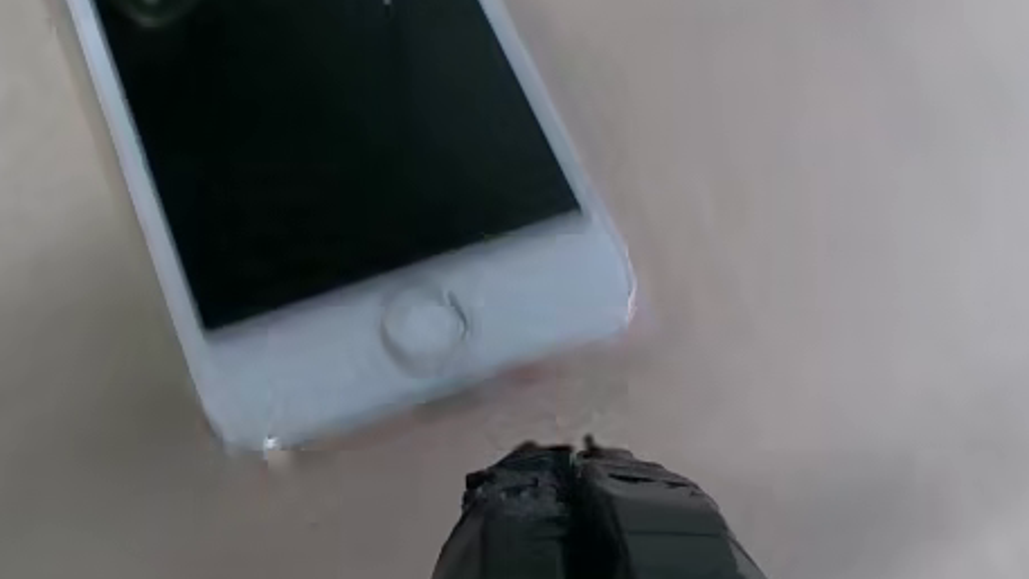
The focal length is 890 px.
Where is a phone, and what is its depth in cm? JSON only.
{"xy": [377, 224], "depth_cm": 12.0}
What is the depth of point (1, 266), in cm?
12.1
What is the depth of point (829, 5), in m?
0.14
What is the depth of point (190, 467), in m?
0.11
